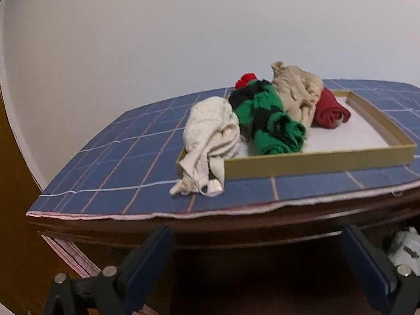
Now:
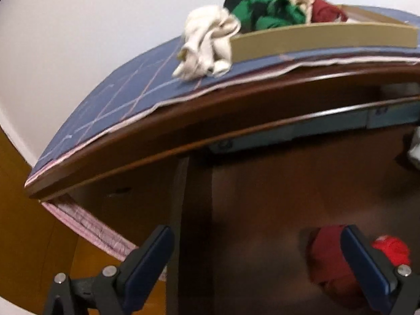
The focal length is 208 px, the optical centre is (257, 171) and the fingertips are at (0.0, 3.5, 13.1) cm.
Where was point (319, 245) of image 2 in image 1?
out of view
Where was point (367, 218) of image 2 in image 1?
out of view
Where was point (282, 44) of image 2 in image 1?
[274, 168]
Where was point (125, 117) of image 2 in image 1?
[126, 211]
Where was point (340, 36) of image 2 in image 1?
[333, 162]
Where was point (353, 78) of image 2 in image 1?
[336, 218]
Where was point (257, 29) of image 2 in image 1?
[254, 146]
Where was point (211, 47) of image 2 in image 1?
[207, 165]
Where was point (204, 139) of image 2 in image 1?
[195, 245]
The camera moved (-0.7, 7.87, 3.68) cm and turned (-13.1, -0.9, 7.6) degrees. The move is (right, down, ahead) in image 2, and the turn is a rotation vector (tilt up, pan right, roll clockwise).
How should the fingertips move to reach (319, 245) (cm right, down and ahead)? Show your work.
Same point in image 1: out of view, so can't triangulate
Depth ≈ 19.5 cm
Right of the camera ≈ 6.3 cm
Down from the camera ≈ 7.6 cm
Offset = (right, down, depth) - fingertips = (6.3, 7.6, 19.5) - (0.0, 3.5, 13.1) = (6.3, 4.1, 6.4) cm
Between the fingers? no
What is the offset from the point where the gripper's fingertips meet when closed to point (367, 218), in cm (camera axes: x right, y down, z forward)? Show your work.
Same point in image 1: out of view, so can't triangulate
Depth ≈ 23.2 cm
Right of the camera ≈ 13.9 cm
Down from the camera ≈ 6.0 cm
Offset = (right, down, depth) - fingertips = (13.9, 6.0, 23.2) - (0.0, 3.5, 13.1) = (13.9, 2.5, 10.1) cm
Between the fingers? no
